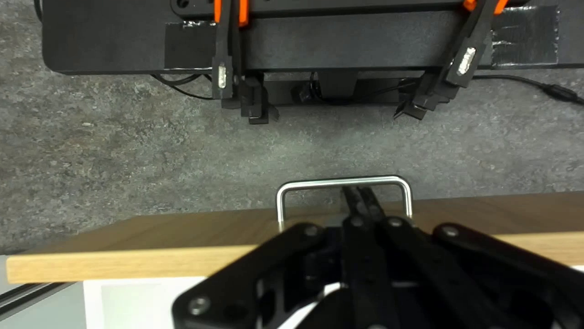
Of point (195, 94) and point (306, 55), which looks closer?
point (306, 55)

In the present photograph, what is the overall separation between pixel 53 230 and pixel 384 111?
1192mm

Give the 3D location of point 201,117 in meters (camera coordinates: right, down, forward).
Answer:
(-0.298, -0.156, 1.090)

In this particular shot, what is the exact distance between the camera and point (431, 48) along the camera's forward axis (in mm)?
267

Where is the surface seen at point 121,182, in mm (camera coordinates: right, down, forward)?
(-579, 58, 1130)

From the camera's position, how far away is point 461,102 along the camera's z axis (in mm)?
976

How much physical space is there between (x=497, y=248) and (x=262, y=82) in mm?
298

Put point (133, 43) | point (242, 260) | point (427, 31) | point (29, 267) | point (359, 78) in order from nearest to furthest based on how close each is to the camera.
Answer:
1. point (242, 260)
2. point (29, 267)
3. point (427, 31)
4. point (133, 43)
5. point (359, 78)

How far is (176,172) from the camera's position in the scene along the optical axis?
110.2 cm

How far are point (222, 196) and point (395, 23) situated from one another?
2.927 ft

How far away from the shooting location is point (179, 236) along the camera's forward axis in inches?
9.50

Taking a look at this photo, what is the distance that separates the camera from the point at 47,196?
117.2 centimetres

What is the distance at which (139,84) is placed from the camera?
1.12m

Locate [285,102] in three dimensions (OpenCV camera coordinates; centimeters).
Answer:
(-2.4, -18.7, 100.0)

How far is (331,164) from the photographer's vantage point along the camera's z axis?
103.1 centimetres

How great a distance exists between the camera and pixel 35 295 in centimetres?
65.4

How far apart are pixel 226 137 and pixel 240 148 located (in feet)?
0.19

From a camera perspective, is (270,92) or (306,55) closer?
(306,55)

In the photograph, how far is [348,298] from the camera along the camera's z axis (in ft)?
0.28

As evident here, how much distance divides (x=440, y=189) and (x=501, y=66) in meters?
0.78

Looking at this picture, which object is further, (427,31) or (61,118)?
(61,118)

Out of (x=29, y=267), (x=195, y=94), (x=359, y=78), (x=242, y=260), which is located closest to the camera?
(x=242, y=260)

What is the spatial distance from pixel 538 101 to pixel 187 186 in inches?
42.45
